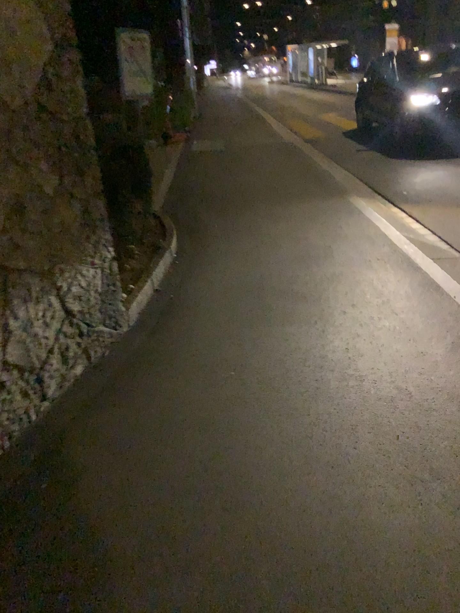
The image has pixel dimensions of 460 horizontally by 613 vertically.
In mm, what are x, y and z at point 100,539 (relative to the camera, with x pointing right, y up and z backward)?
(-429, -799, -1706)

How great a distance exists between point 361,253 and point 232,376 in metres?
2.18

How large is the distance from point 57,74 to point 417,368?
2.24 metres

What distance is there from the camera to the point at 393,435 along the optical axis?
6.97 feet

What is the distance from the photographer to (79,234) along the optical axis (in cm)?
260

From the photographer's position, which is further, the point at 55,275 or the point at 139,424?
the point at 55,275

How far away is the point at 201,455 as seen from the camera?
2.06m

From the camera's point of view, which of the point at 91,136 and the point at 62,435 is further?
the point at 91,136

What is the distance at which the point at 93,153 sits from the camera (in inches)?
109

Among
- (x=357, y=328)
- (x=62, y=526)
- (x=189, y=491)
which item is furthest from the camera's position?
(x=357, y=328)

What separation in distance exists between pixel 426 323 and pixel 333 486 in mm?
1534

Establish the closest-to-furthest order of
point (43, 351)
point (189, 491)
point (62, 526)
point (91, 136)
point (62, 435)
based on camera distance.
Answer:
point (62, 526) < point (189, 491) < point (62, 435) < point (43, 351) < point (91, 136)

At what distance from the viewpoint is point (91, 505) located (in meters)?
1.84

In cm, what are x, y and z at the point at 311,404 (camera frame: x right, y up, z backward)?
(38, -48, -235)

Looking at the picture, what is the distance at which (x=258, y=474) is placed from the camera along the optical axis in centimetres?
195

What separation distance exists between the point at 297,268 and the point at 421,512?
248 centimetres

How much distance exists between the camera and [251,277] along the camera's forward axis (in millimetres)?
3869

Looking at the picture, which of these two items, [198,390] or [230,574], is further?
[198,390]

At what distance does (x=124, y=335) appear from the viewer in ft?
10.0

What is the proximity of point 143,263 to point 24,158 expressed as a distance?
6.21 feet

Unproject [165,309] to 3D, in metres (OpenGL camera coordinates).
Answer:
(-0.42, -0.06, -3.39)

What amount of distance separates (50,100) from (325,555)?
216 cm

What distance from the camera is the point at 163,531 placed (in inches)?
67.6
